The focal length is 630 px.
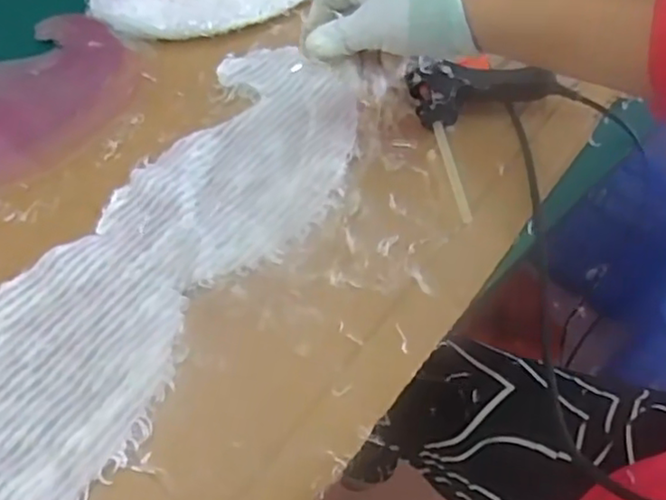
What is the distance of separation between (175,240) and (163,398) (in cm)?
11.0

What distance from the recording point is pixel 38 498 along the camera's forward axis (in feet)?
1.191

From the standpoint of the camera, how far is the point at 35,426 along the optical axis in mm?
385

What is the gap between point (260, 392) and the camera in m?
0.390

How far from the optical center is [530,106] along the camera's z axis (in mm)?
497

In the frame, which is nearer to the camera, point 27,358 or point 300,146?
point 27,358

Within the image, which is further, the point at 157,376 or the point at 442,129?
the point at 442,129

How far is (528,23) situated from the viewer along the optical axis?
0.376 meters

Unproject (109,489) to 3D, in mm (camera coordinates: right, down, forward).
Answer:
(-126, 135, 368)

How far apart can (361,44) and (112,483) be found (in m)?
0.307

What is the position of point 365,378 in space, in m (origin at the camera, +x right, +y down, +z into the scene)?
(0.020, 0.078, 0.395)

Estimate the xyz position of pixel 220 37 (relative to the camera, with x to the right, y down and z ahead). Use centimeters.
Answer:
(-10.1, -19.2, 56.0)

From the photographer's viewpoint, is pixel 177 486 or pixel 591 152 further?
pixel 591 152

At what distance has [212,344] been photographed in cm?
41.0

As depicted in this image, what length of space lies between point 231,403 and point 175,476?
5.0cm

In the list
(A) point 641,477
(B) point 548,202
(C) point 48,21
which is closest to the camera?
(A) point 641,477

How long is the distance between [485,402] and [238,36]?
0.378 metres

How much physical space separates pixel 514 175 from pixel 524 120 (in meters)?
0.055

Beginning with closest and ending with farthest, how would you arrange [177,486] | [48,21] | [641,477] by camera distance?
[177,486]
[641,477]
[48,21]

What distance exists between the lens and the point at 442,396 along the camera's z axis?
527mm

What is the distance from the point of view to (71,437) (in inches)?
14.97

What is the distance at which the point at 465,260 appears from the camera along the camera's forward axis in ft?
1.430

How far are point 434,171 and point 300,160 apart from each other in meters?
0.102
